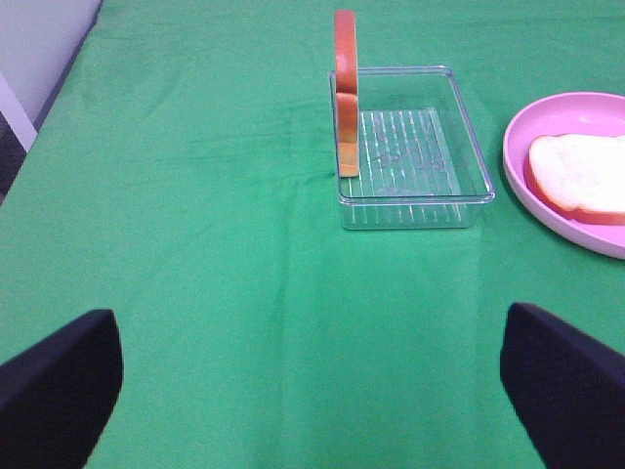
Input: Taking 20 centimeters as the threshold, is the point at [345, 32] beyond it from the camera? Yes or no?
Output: Yes
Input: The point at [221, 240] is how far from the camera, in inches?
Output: About 17.5 inches
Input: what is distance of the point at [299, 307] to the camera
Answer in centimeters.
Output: About 39.9 centimeters
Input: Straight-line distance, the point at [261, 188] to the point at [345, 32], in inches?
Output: About 6.6 inches
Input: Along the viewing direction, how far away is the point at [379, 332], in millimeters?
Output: About 384 millimeters
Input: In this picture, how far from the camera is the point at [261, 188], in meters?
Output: About 0.484 meters
